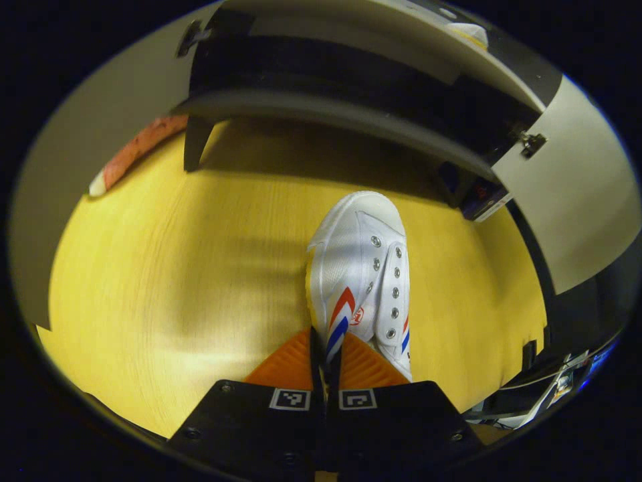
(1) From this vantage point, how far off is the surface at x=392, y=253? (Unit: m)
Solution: 0.16 m
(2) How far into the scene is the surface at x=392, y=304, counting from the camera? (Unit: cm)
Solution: 15 cm
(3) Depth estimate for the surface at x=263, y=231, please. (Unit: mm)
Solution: 247 mm
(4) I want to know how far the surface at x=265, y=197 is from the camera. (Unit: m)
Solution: 0.28 m
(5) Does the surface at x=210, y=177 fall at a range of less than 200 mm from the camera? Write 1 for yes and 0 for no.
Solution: 0
